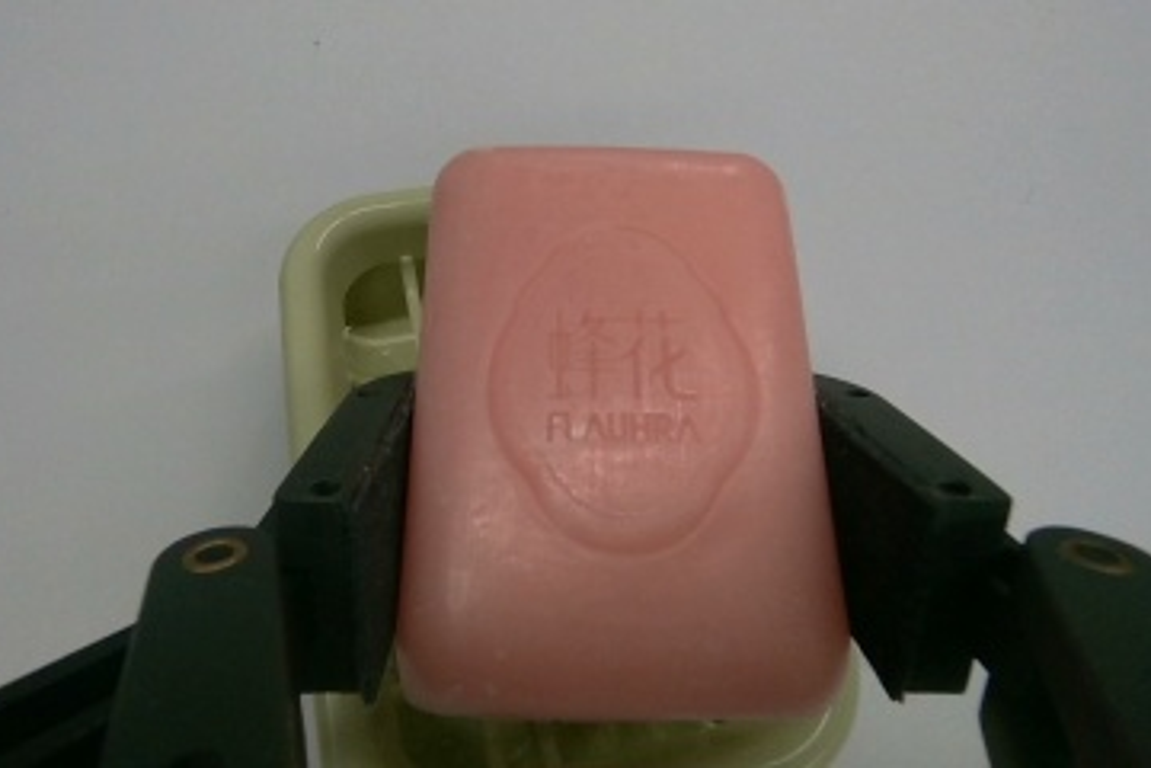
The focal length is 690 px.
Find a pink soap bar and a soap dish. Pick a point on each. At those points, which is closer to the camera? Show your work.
Pink soap bar: pixel (621, 587), depth ≈ 6.7 cm
Soap dish: pixel (359, 248), depth ≈ 14.2 cm
Comparison: 6.7 < 14.2
Closer to the camera: pink soap bar
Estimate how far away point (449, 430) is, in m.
0.073
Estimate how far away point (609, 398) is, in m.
0.072
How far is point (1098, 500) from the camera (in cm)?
15.6
